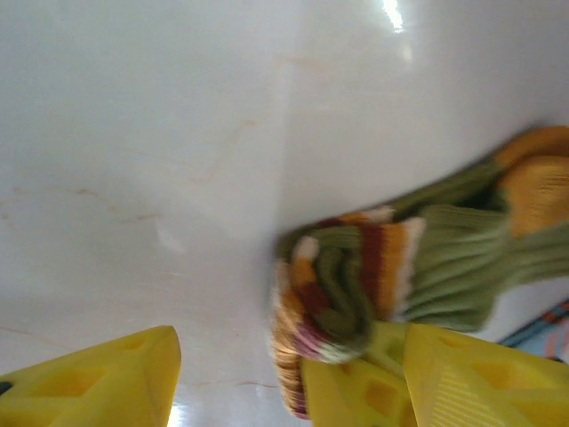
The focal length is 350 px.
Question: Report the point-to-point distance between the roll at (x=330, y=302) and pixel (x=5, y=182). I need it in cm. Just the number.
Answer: 9.1

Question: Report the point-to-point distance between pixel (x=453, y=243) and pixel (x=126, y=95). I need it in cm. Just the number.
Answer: 12.8

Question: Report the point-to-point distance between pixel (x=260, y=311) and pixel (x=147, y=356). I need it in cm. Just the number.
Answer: 6.8

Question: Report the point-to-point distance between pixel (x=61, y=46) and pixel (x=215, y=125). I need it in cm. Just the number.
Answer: 3.5

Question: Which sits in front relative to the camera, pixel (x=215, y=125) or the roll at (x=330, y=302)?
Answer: pixel (x=215, y=125)

